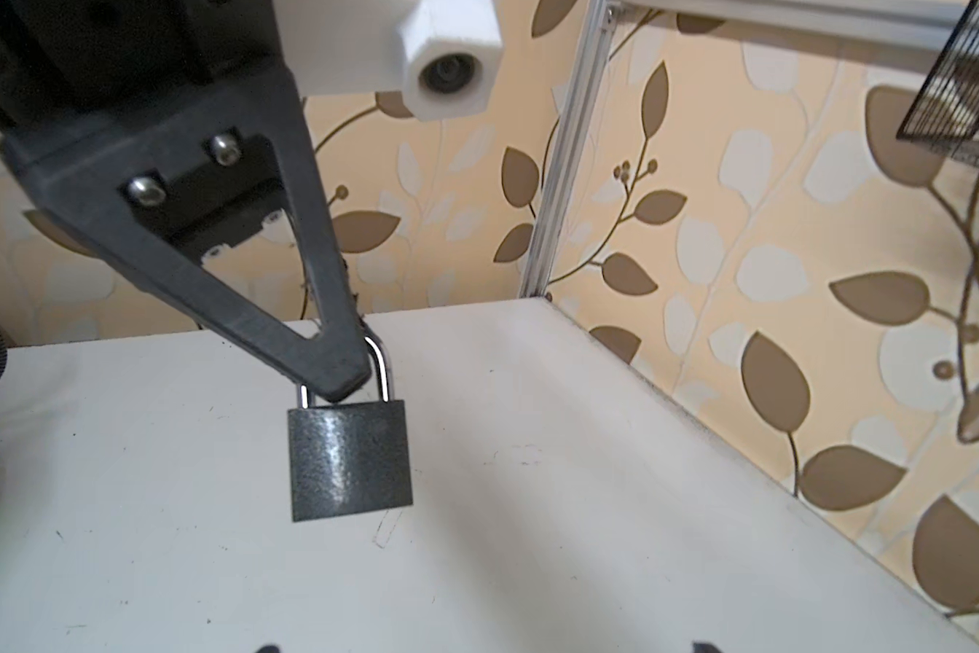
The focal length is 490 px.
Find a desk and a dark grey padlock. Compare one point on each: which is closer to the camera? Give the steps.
Desk: at (529, 498), depth ≈ 46.6 cm
Dark grey padlock: at (349, 464), depth ≈ 13.0 cm
Depths: 13.0 < 46.6
Closer to the camera: dark grey padlock
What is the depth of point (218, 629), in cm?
31.5
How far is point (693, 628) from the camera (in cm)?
39.2
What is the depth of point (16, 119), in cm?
11.0
